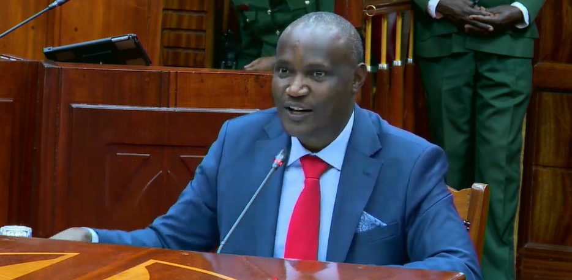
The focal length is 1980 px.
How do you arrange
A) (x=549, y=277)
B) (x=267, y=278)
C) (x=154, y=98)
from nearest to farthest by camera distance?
(x=267, y=278) → (x=154, y=98) → (x=549, y=277)

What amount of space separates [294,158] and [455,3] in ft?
13.0

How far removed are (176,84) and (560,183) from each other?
2.86m

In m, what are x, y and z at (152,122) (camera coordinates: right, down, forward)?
(-0.54, -0.07, 8.06)

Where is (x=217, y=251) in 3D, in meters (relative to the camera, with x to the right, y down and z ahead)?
(-0.16, 0.25, 4.52)

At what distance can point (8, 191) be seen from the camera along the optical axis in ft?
26.6

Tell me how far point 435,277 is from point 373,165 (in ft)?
3.37

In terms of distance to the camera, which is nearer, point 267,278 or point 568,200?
point 267,278

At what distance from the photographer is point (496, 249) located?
29.5 ft

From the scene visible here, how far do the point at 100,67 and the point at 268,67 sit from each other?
3.75 ft

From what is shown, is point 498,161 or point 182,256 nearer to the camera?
point 182,256

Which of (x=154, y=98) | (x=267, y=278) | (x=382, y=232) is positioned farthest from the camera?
(x=154, y=98)

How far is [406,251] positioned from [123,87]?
3.49 m

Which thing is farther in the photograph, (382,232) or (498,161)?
(498,161)

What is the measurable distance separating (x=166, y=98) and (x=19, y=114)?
611 millimetres

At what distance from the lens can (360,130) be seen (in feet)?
16.0

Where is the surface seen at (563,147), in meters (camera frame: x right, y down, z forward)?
(1.43, 0.04, 10.24)

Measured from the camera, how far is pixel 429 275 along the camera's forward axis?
3.82 metres

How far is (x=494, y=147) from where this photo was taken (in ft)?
29.3

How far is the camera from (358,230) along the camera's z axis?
4.66 m

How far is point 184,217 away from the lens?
4996 millimetres

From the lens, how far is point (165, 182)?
811 centimetres

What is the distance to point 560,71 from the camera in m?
10.1
